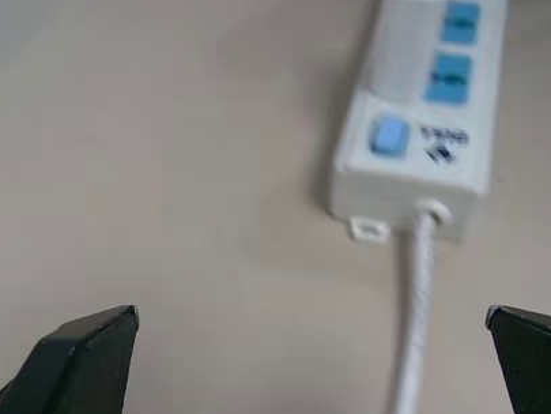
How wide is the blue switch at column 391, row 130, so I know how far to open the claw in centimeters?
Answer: roughly 1.3 centimetres
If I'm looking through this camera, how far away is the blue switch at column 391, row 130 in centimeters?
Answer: roughly 20.5 centimetres
